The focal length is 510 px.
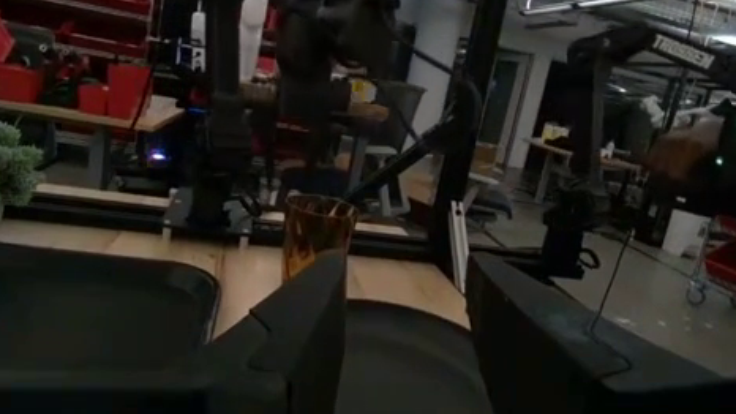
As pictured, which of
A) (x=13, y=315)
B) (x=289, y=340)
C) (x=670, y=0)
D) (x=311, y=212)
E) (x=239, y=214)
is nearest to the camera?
(x=289, y=340)

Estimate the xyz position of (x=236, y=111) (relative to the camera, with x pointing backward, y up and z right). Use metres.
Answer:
(-0.712, 0.134, -0.184)

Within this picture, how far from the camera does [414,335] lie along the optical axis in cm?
55.8

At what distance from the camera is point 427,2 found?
5.264 m

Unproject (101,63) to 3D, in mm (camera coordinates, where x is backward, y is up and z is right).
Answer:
(-2264, 642, -1194)

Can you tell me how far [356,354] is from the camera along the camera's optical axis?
1.669 feet

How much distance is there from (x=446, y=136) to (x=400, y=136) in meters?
1.882

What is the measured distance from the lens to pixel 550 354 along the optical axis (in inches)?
2.76

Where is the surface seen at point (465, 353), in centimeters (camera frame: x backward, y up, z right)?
(-54.5, -15.4, 10.3)

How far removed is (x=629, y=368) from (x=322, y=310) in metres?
0.041

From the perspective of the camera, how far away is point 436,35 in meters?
5.300

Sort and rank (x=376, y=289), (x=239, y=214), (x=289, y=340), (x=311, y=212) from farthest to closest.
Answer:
(x=239, y=214) > (x=376, y=289) > (x=311, y=212) > (x=289, y=340)

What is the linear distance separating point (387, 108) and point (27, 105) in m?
1.503

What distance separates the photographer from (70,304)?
48.8 centimetres

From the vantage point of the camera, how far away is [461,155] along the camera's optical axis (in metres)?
0.806

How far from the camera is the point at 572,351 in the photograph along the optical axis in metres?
0.066

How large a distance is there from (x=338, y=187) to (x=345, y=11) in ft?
7.152

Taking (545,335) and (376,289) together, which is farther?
(376,289)

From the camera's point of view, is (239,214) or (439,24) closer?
(239,214)

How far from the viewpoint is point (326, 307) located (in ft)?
0.255

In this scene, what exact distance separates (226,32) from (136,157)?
6.586ft

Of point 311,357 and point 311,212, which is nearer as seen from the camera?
point 311,357
